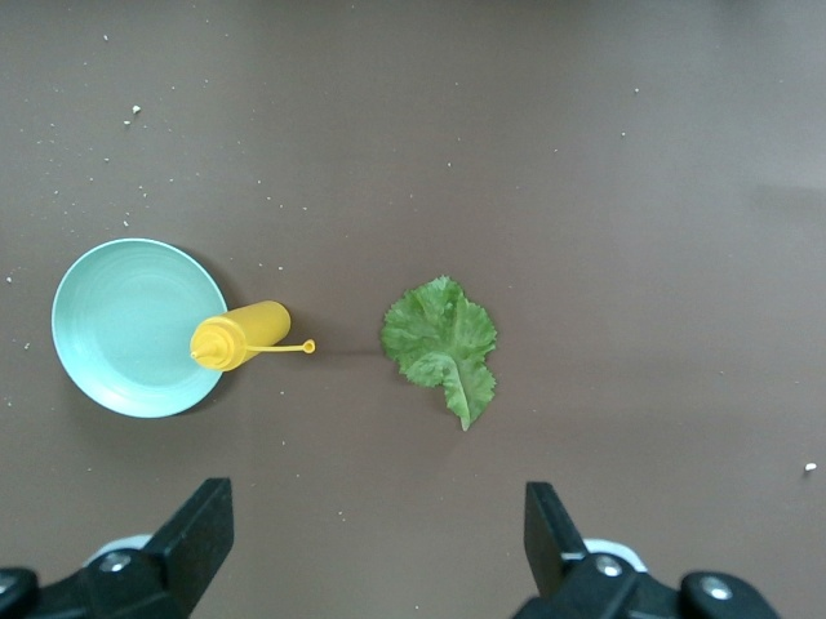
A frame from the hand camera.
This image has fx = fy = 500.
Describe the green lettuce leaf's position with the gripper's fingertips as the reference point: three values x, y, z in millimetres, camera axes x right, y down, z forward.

39, -29, 384

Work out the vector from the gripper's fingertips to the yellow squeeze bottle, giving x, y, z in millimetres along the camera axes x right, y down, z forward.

-137, -40, 254

